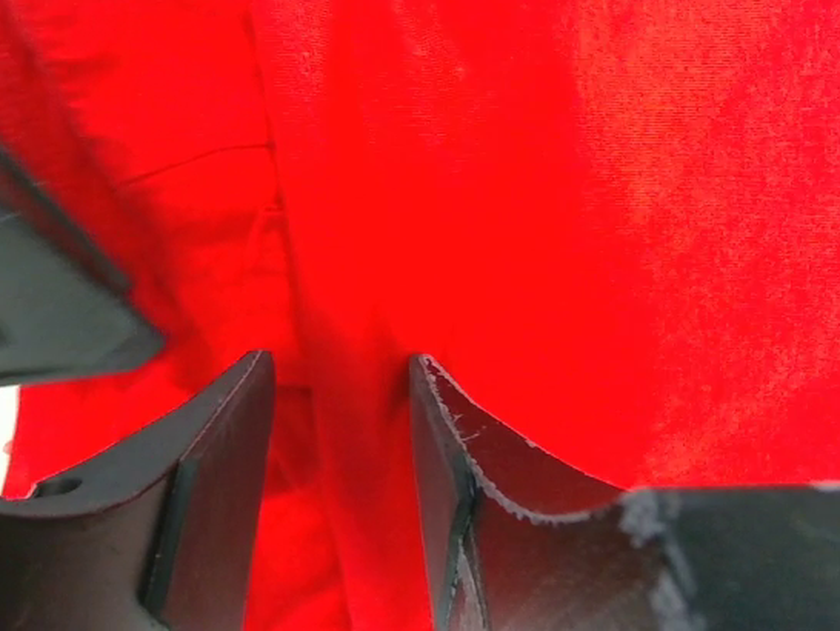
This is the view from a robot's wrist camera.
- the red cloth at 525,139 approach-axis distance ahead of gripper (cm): 4.2
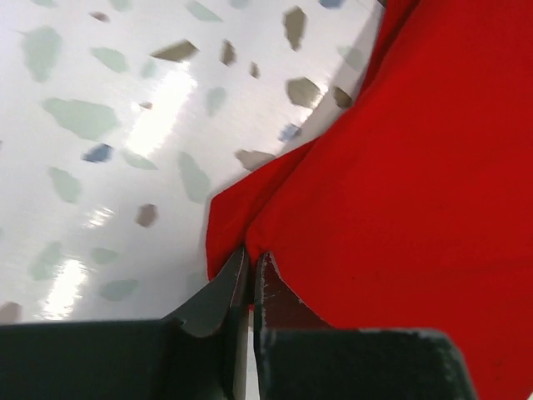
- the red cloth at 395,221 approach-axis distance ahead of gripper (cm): 2.4
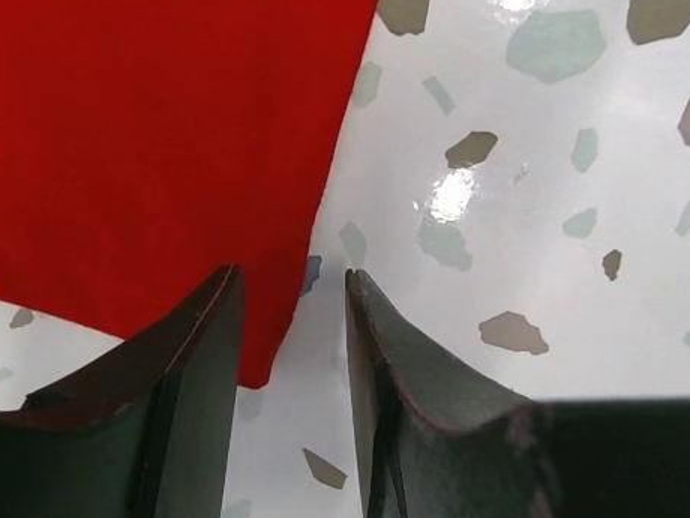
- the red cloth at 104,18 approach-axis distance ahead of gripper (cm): 4.6
